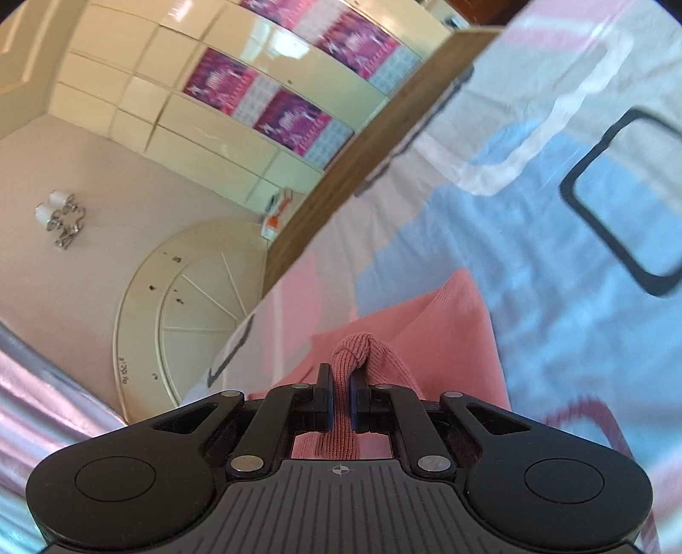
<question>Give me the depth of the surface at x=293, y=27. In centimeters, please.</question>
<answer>154 cm</answer>
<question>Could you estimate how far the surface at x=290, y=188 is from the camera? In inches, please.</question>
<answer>95 in</answer>
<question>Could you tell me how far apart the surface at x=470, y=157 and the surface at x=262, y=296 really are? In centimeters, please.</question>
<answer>174 cm</answer>
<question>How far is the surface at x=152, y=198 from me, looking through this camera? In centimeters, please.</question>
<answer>183 cm</answer>
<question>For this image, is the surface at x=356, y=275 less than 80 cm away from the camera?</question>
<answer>yes</answer>
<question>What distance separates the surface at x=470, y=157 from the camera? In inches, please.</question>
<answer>11 in</answer>
